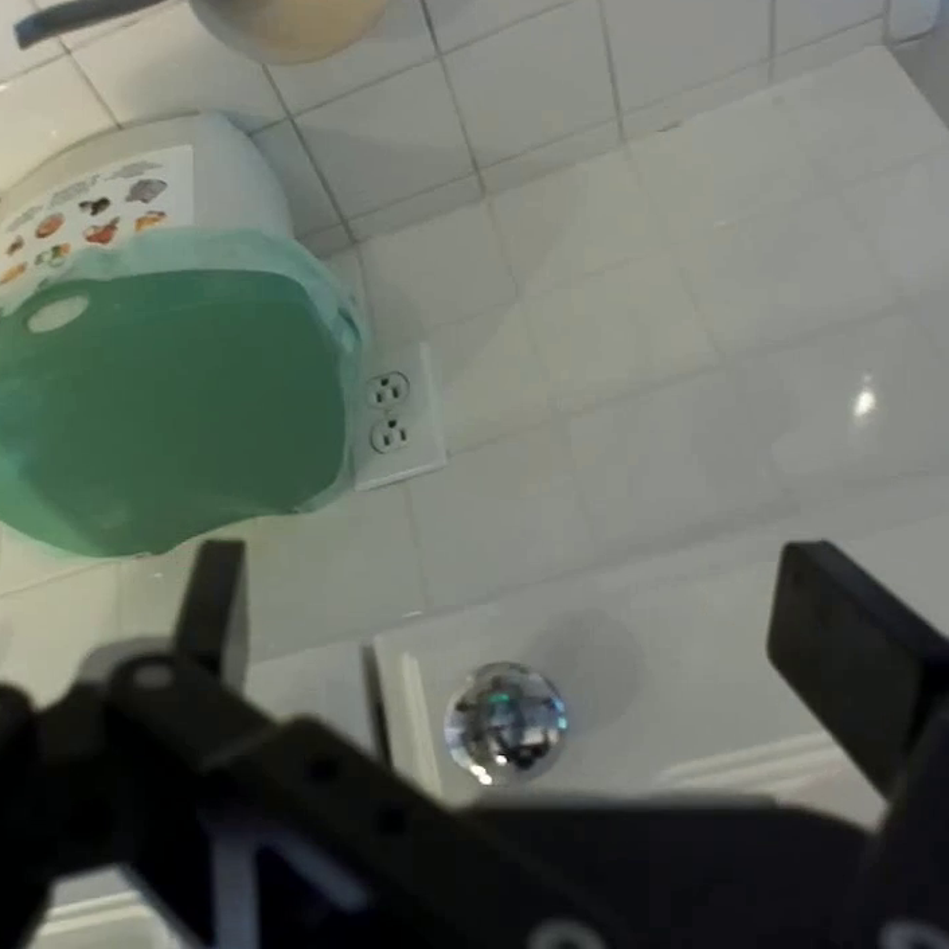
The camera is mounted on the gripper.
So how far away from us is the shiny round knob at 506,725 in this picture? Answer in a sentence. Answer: The shiny round knob at 506,725 appears at a camera distance of 250 mm.
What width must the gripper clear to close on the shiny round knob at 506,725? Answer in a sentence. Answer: The real width of the shiny round knob at 506,725 is roughly 28 mm.
